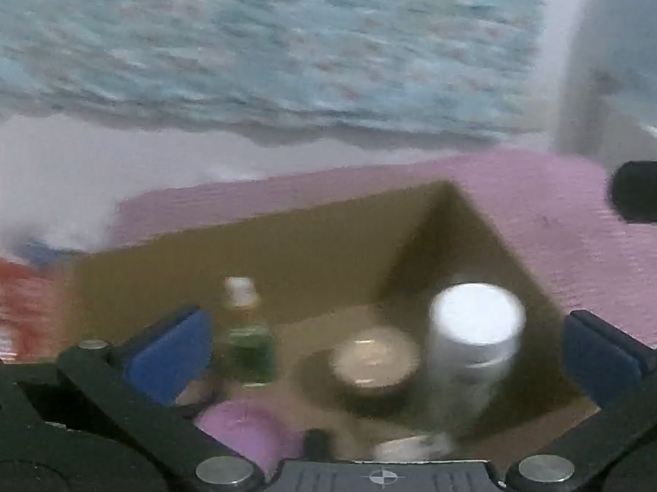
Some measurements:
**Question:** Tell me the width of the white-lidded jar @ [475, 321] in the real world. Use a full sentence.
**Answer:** The white-lidded jar @ [475, 321] has a width of 5.0 centimetres.

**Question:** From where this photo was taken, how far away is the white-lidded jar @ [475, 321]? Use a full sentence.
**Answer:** Looking through the camera, the white-lidded jar @ [475, 321] is about 29.4 centimetres away.

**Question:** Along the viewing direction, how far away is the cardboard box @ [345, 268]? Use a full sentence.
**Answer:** The cardboard box @ [345, 268] sits 41.2 centimetres from the camera.

